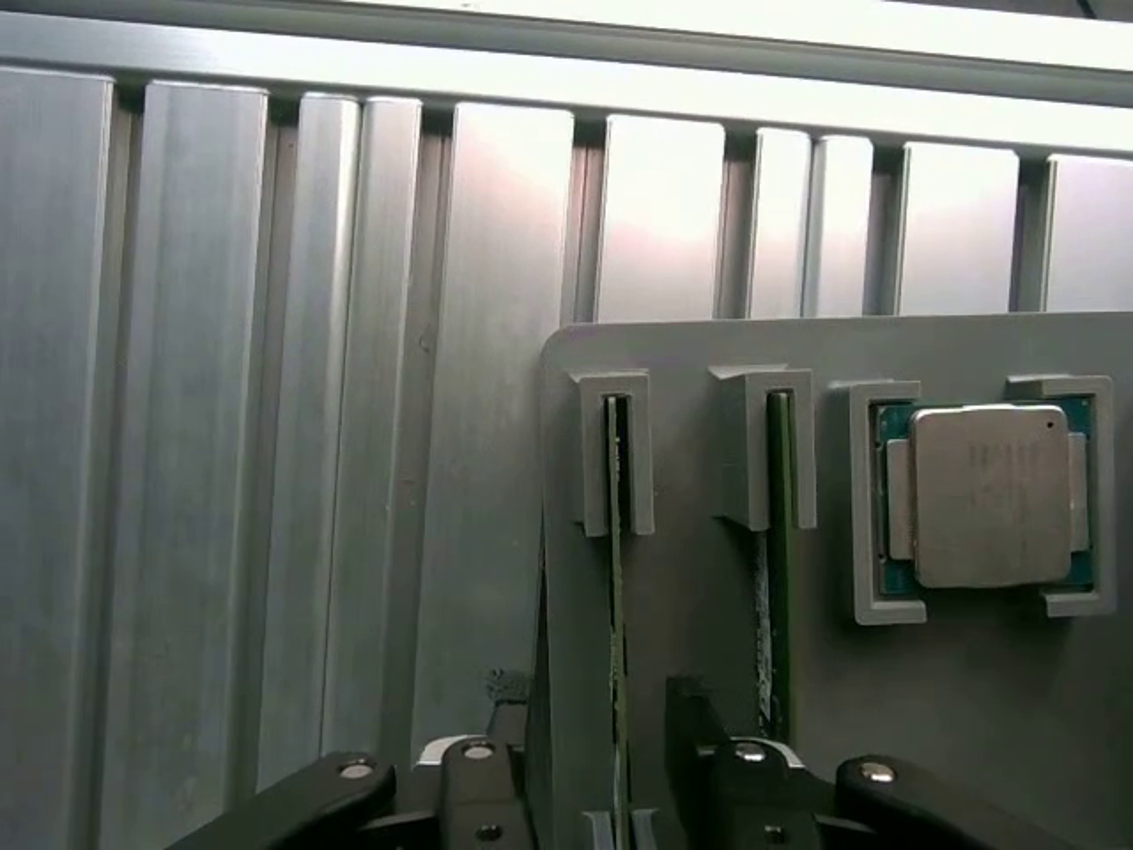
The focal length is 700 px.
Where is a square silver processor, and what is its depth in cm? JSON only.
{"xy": [988, 461], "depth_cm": 16.4}
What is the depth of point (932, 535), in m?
0.16
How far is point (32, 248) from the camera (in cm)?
17.3
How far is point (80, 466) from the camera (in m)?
0.17
